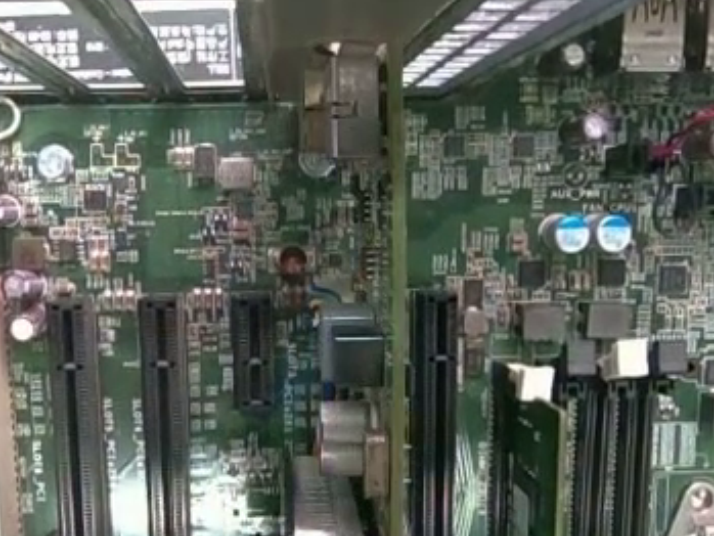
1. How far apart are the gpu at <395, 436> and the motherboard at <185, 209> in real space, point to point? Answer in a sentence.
That's roughly 8.4 centimetres.
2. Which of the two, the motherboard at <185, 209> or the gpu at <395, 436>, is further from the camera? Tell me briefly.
The motherboard, I'd say.
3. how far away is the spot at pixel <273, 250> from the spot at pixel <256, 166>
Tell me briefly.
Around 1.9 centimetres, point to point.
